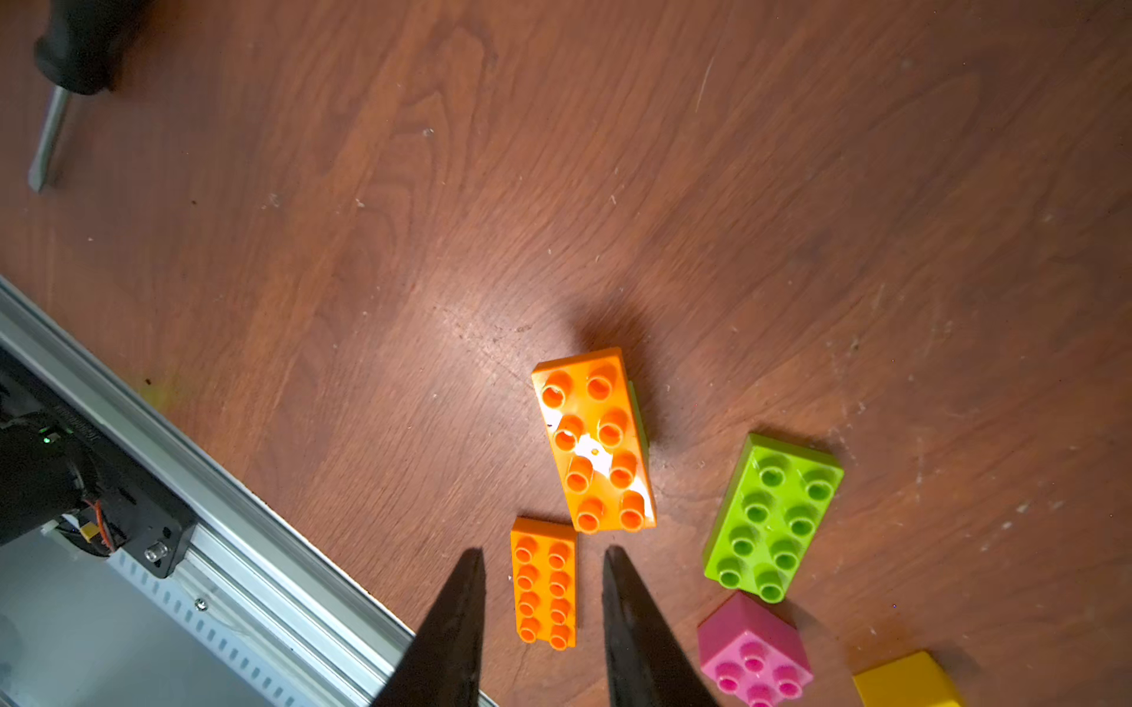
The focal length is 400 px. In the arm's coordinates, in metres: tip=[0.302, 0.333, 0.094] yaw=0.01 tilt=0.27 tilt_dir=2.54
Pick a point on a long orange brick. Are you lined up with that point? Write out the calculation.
Long orange brick: at (594, 440)
Where the gripper would land: (581, 455)
Offset right in the image ≈ 0.003 m
Offset up in the image ≈ 0.005 m
Image right, in the arm's axes = (cos(yaw), sin(yaw)) = (cos(0.01), sin(0.01)) = (1.000, 0.010)
Image up, in the arm's axes = (-sin(yaw), cos(yaw)) = (-0.010, 1.000)
Move = offset right × image right + offset up × image up = 0.003 × (1.000, 0.010) + 0.005 × (-0.010, 1.000) = (0.003, 0.005) m
New position = tip + move = (0.302, 0.333) + (0.003, 0.005) = (0.305, 0.338) m
Length of the move = √(0.003² + 0.005²) = 0.006 m
Lined up (within 0.02 m)? 0.006 < 0.02, so yes
